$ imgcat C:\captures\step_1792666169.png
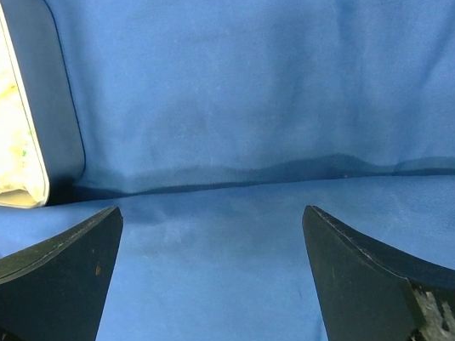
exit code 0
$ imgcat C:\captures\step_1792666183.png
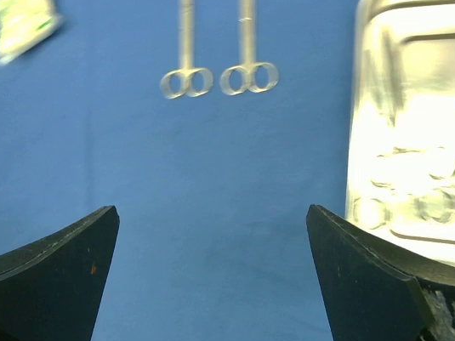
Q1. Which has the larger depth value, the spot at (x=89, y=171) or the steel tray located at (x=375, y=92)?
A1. spot at (x=89, y=171)

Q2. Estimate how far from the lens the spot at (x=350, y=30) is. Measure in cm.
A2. 30.0

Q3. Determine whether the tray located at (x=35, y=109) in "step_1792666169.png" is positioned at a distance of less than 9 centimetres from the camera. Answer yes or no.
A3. no

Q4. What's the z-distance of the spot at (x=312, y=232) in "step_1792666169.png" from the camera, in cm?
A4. 13.6

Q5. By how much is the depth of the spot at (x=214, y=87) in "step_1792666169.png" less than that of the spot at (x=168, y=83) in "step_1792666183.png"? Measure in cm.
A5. 14.8

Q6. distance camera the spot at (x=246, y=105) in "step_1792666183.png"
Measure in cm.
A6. 32.7

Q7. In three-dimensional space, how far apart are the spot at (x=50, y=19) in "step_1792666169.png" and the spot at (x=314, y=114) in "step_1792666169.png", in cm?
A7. 18.6

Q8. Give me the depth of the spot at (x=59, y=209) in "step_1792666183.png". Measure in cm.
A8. 39.3

